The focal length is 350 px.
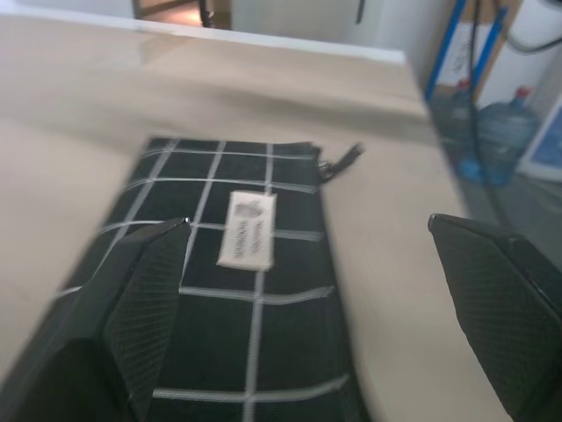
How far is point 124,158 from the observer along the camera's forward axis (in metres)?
0.256

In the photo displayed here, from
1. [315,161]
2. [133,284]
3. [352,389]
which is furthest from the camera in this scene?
[315,161]

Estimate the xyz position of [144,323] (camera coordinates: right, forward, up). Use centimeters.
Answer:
(-2.7, 6.9, -2.2)

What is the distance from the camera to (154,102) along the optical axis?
34.4 cm

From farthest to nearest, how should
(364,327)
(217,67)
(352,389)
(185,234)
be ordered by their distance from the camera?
(217,67)
(364,327)
(352,389)
(185,234)

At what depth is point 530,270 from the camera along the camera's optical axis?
65 millimetres

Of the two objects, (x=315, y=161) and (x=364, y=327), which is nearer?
(x=364, y=327)

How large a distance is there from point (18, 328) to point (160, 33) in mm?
555

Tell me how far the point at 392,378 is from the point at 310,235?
3.25 inches

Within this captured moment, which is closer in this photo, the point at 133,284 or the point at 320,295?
the point at 133,284

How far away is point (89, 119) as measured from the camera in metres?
0.302

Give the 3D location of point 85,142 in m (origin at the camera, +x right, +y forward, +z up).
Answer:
(-0.153, 0.270, 0.055)

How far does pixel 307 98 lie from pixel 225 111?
10.4 centimetres

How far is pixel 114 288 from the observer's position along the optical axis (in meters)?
0.062

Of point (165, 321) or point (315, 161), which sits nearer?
point (165, 321)

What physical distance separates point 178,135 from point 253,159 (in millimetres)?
79

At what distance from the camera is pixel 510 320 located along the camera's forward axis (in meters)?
0.067

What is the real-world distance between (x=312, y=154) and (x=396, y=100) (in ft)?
0.657

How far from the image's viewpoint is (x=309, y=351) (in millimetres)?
142

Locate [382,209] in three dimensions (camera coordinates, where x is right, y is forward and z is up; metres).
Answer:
(0.069, 0.233, 0.002)

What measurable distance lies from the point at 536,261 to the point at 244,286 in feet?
0.394

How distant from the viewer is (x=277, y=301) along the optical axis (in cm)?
15.8

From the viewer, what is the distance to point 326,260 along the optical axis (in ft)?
0.597
